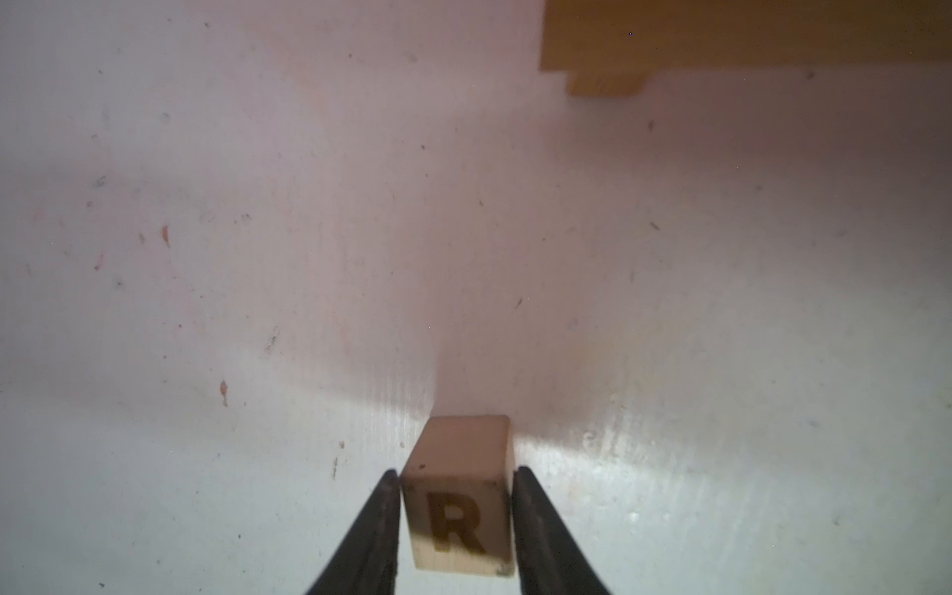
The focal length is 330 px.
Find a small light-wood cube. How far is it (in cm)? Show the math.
Location: (457, 472)
Endpoints: (403, 496), (509, 495)
Apparent size = sqrt((509 - 403)**2 + (496 - 495)**2) = 106 px
Real size ~ 2.7 cm
Depth = focal length * real size / apparent size = 330 * 2.7 / 106 = 8.4 cm
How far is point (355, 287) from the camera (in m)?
0.12
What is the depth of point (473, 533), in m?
0.08
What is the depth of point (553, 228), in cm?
9.9
